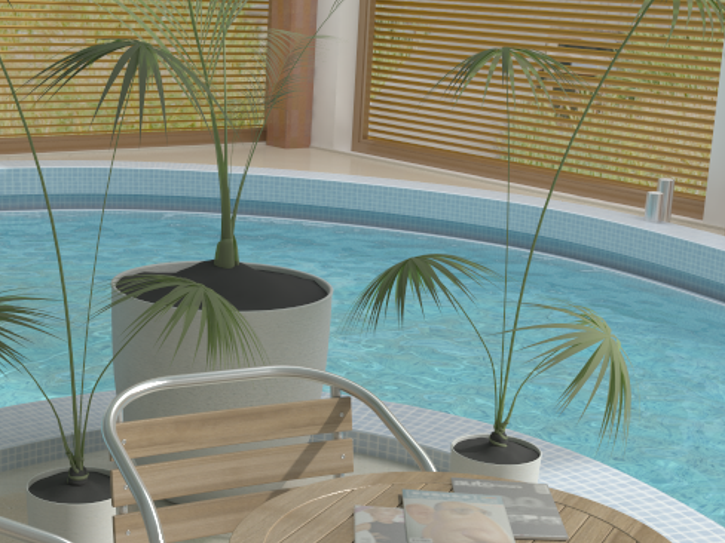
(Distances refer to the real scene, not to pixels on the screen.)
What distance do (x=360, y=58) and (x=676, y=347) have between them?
5847 mm

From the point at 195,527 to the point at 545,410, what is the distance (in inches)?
133

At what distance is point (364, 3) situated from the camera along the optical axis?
12.0 metres

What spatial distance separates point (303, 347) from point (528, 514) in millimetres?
1699

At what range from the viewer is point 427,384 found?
6.11 m

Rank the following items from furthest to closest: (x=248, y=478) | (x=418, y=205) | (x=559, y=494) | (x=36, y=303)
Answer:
(x=418, y=205), (x=36, y=303), (x=248, y=478), (x=559, y=494)

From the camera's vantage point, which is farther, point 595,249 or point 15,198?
point 15,198

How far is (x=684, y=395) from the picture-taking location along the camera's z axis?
20.3 ft

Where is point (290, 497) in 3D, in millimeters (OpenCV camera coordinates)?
(-118, 371, 2149)

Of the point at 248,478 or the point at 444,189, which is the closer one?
the point at 248,478

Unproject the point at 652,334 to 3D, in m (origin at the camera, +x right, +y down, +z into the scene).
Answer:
(1.59, 0.35, 7.27)

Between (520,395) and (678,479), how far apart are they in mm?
1089

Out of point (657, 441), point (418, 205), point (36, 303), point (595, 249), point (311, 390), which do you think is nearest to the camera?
point (311, 390)

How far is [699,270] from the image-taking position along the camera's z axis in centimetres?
822

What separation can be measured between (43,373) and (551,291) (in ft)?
11.3

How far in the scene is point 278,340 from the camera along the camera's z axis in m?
3.69

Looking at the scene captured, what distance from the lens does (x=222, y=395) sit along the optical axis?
3672 millimetres

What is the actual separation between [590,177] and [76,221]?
13.3 ft

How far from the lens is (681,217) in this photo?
963 centimetres

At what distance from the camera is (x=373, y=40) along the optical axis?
40.5 ft

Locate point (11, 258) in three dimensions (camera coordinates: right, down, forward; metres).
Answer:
(-2.20, -0.08, 8.20)

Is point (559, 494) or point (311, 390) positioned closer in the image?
point (559, 494)

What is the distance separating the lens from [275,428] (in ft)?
9.06
